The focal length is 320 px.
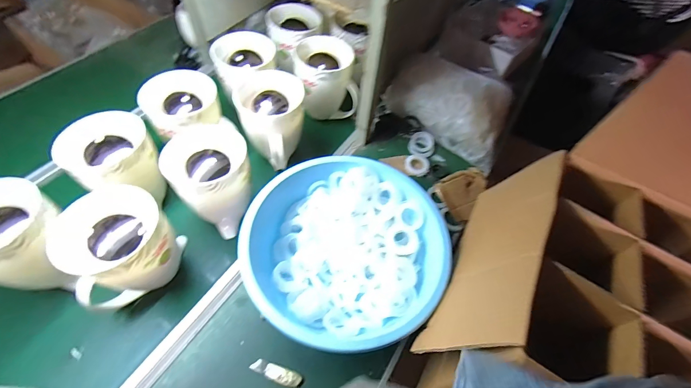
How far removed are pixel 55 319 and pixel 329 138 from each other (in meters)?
0.778

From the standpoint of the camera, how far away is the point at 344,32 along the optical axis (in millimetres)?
876

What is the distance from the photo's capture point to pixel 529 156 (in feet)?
3.607

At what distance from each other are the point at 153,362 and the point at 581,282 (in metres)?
0.693

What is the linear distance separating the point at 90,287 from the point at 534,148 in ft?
4.108

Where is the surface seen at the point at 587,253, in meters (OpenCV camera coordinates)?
(0.376, 0.092, 0.498)

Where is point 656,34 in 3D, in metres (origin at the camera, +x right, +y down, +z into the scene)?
(1.300, -0.666, 1.338)

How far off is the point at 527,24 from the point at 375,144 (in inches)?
27.40

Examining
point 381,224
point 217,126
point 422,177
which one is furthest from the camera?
point 422,177

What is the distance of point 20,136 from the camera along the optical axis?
94.4cm

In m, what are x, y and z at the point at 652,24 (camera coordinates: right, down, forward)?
(1.256, -0.693, 1.312)

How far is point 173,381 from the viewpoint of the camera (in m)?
0.554

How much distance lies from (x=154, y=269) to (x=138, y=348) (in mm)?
198

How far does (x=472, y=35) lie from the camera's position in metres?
1.054

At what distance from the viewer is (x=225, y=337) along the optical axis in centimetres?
59.5

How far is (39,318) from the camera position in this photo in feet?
1.942

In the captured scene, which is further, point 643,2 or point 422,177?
point 643,2

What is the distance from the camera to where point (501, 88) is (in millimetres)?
883

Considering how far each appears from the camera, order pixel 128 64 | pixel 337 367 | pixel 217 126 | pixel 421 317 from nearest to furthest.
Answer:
pixel 421 317
pixel 337 367
pixel 217 126
pixel 128 64

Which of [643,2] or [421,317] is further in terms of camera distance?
[643,2]

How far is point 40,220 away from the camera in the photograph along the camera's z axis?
1.683 ft

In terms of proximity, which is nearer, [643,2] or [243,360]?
[243,360]

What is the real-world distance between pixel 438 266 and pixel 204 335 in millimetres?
450
